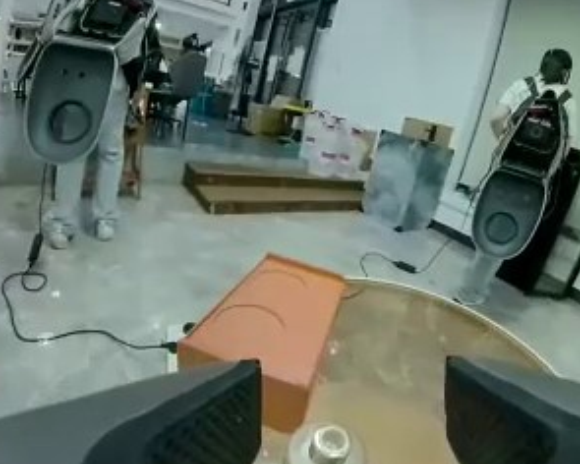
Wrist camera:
please estimate depth for the point at <490, 138>
2.26 meters.
Do you think the point at <419, 170> or the point at <99, 242> is closer to the camera?
The point at <99, 242>.
How far from the point at <453, 293> is the point at <99, 242>?
1.94 meters.
What's the straight distance from the point at <309, 299> over to the point at <427, 118>?
2.86 meters.
How far do you reckon the point at <490, 138> is from the point at <431, 105>?
0.69 meters.
For this image, determine the depth of the point at <309, 299>.
0.43 meters.
